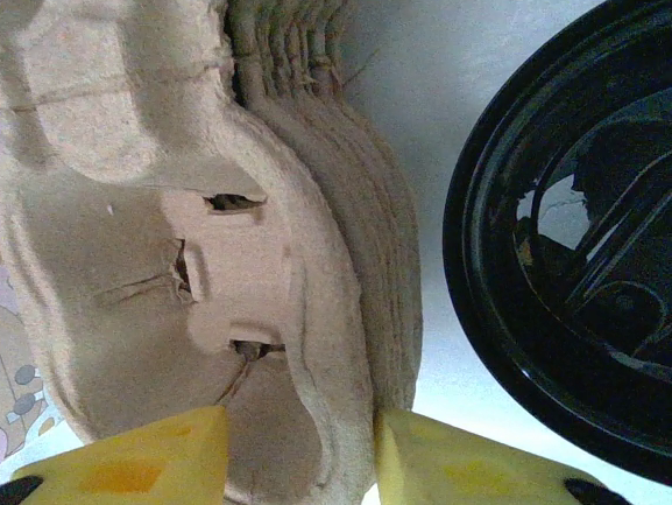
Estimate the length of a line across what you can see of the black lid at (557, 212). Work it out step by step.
Actual span ≈ 7.8 cm
Edge pixels: (557, 34), (557, 432)
Apparent span = 432 - 34 = 398 px
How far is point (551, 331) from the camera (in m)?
0.100
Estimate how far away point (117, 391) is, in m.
0.135
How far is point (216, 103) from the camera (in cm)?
7.7
